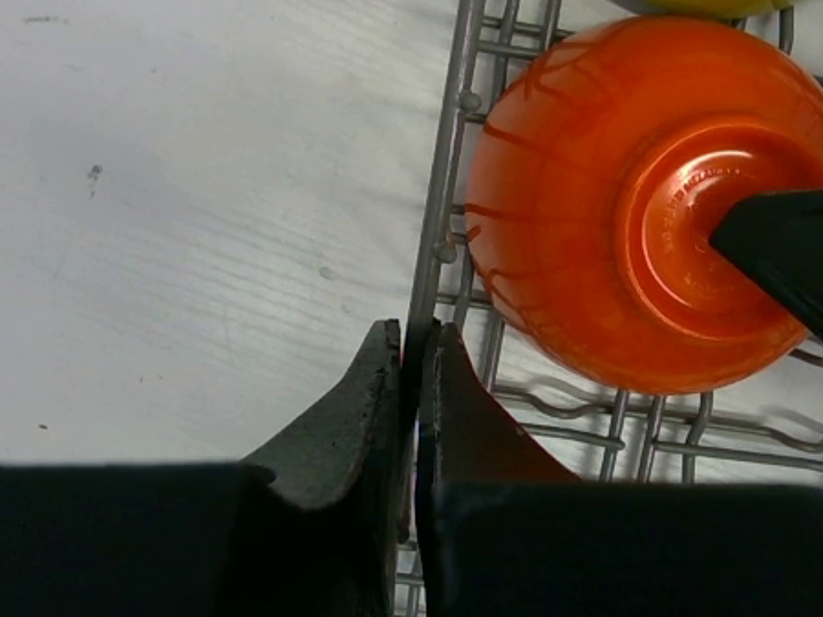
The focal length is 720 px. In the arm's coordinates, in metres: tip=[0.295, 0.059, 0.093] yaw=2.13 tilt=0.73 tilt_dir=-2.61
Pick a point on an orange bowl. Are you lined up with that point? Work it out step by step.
Orange bowl: at (651, 121)
Spot straight below the gripper: (419, 304)
Offset right in the image ≈ 0.052 m
Offset up in the image ≈ 0.053 m
Image right, in the arm's axes = (cos(yaw), sin(yaw)) = (cos(2.13), sin(2.13)) = (-0.531, 0.848)
Image up, in the arm's axes = (-sin(yaw), cos(yaw)) = (-0.848, -0.531)
Move = offset right × image right + offset up × image up = 0.052 × (-0.531, 0.848) + 0.053 × (-0.848, -0.531) = (-0.073, 0.016) m
Goal = tip + move = (0.295, 0.059) + (-0.073, 0.016) = (0.222, 0.075) m
Distance to move = √((-0.073)² + 0.016²) = 0.075 m
Lined up (within 0.02 m)? 0.075 ≥ 0.02, so no
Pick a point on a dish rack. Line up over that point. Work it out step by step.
Dish rack: at (622, 436)
Spot straight below the gripper: (419, 304)
Offset right in the image ≈ 0.067 m
Offset up in the image ≈ -0.044 m
Image right, in the arm's axes = (cos(yaw), sin(yaw)) = (cos(2.13), sin(2.13)) = (-0.531, 0.848)
Image up, in the arm's axes = (-sin(yaw), cos(yaw)) = (-0.848, -0.531)
Move = offset right × image right + offset up × image up = 0.067 × (-0.531, 0.848) + (-0.044) × (-0.848, -0.531) = (0.002, 0.080) m
Goal = tip + move = (0.295, 0.059) + (0.002, 0.080) = (0.297, 0.139) m
Distance to move = √(0.002² + 0.080²) = 0.080 m
Lined up before moving (within 0.02 m)? 0.080 ≥ 0.02, so no
